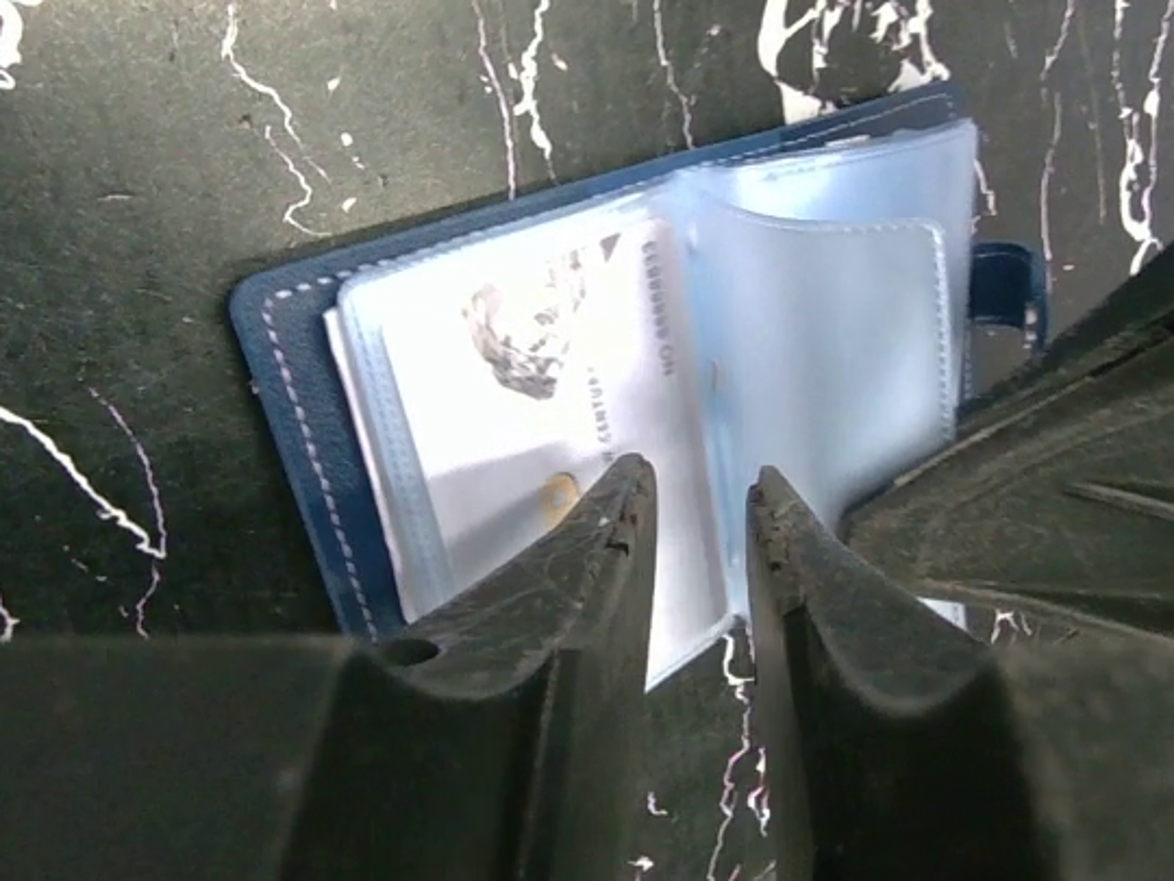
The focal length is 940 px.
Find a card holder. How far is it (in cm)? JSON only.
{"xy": [692, 314], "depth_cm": 17.4}
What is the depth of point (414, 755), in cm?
4.7
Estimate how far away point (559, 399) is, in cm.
16.0
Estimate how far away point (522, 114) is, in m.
0.151
